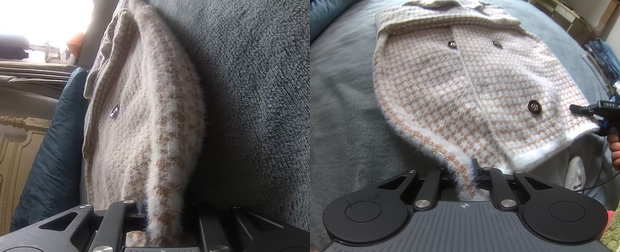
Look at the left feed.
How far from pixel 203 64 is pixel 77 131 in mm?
915

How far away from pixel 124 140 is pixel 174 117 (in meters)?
0.170

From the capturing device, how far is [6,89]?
1.627 meters

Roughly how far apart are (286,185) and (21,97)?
7.187 feet

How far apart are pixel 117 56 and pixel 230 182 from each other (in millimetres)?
327

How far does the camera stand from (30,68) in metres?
1.637

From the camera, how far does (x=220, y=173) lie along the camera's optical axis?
128mm

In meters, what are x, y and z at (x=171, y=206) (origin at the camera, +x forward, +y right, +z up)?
(0.087, 0.008, -0.037)

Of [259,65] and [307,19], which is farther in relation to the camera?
[259,65]

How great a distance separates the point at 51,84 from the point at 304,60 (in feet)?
6.432

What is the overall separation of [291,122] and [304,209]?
0.046 metres

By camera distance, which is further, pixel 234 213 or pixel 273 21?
pixel 273 21

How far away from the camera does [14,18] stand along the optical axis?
1.825 m

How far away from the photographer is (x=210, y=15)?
0.525 ft

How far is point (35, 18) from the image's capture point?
197.4 cm

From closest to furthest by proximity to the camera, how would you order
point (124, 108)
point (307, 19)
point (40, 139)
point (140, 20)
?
point (307, 19) → point (140, 20) → point (124, 108) → point (40, 139)

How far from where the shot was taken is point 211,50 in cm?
15.4

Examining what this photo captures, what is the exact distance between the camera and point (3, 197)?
107.4cm

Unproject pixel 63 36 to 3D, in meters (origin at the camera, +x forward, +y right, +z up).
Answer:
(2.277, -1.213, 1.208)

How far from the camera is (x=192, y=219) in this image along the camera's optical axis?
85 mm

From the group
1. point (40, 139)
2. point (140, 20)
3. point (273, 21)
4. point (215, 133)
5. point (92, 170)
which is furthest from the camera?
point (40, 139)

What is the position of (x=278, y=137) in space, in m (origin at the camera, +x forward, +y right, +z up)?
(0.093, 0.067, -0.005)

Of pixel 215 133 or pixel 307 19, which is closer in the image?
pixel 307 19
